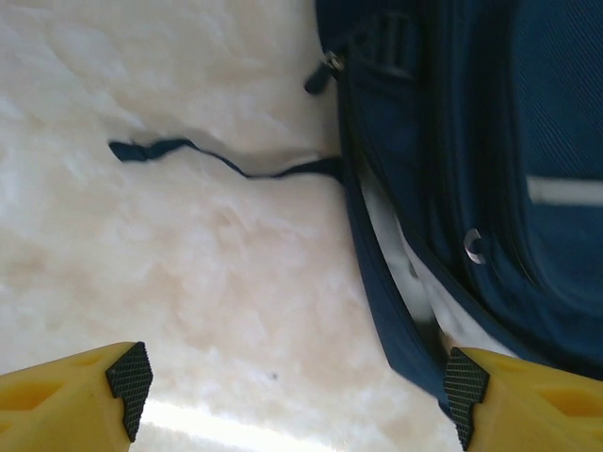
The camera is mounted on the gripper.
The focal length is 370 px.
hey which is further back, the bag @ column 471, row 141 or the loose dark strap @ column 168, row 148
The loose dark strap.
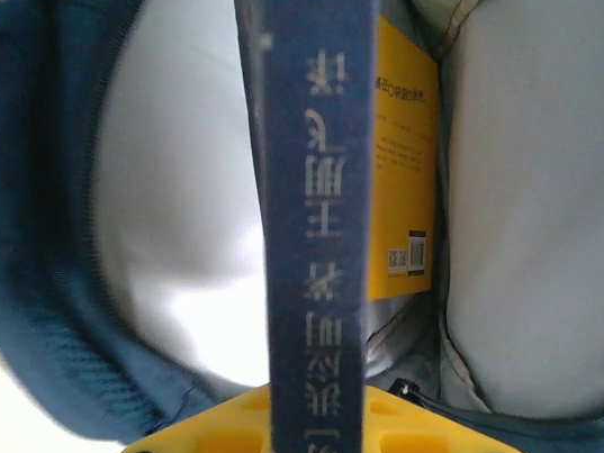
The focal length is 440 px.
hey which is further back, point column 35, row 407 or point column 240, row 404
Point column 35, row 407.
